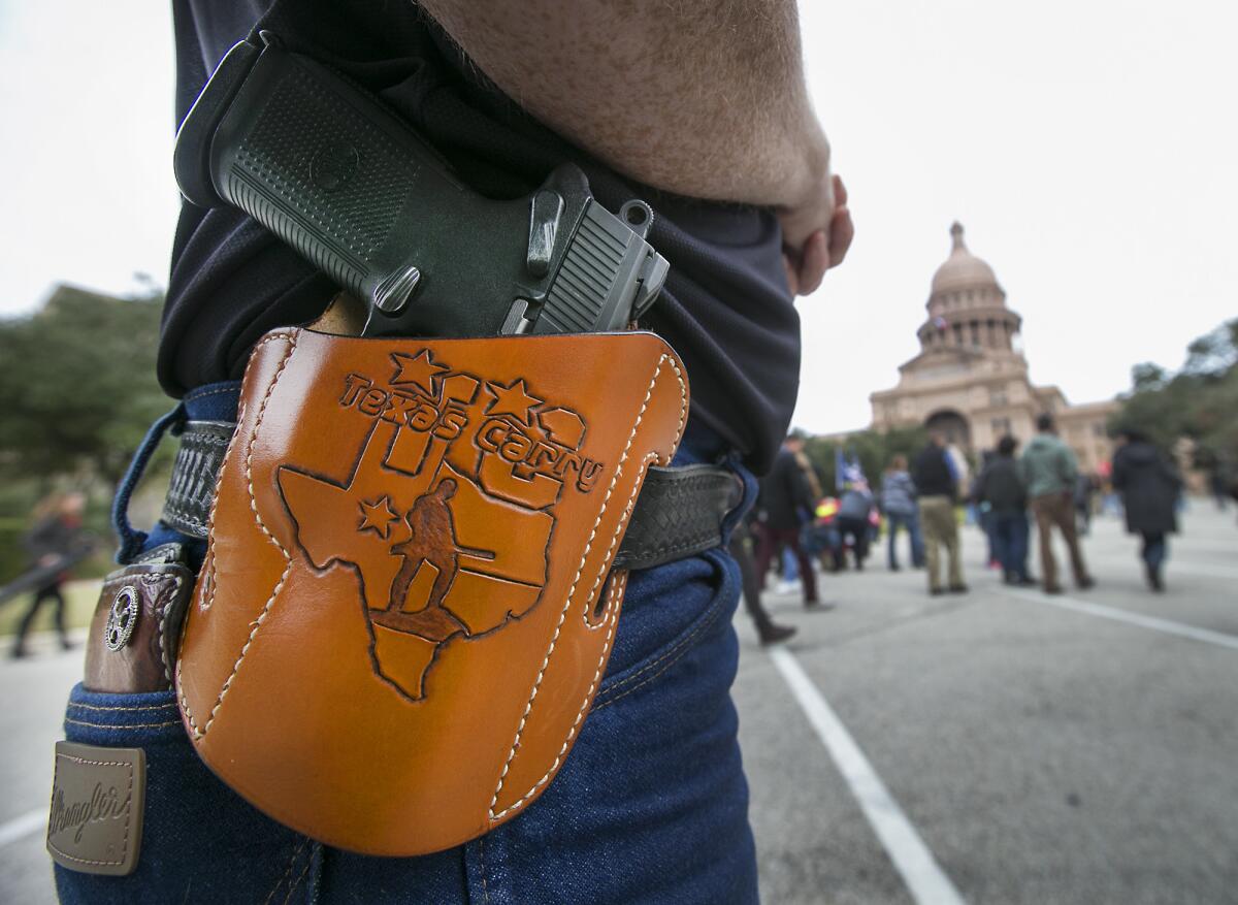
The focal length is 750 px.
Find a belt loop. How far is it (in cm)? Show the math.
Pixel: (131, 482)
Edge pixels: (117, 561), (177, 402)
Size in pixels = √((177 − 117)² + (561 − 402)²) = 170 px
Actual size ≈ 6.0 cm
Depth = focal length × actual size ÷ size in pixels = 750 × 6.0 ÷ 170 = 26.5 cm
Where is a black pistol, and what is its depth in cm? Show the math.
Pixel: (404, 211)
Edge pixels: (190, 114), (643, 311)
Size in pixels = √((643 − 190)² + (311 − 114)²) = 494 px
Actual size ≈ 14.8 cm
Depth = focal length × actual size ÷ size in pixels = 750 × 14.8 ÷ 494 = 22.5 cm
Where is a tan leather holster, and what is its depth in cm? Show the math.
Pixel: (417, 575)
Edge pixels: (280, 819), (551, 336)
Size in pixels = √((551 − 280)² + (819 − 336)²) = 554 px
Actual size ≈ 14.4 cm
Depth = focal length × actual size ÷ size in pixels = 750 × 14.4 ÷ 554 = 19.5 cm
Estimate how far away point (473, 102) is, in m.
0.236
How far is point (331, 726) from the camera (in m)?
0.182
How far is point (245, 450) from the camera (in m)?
0.205
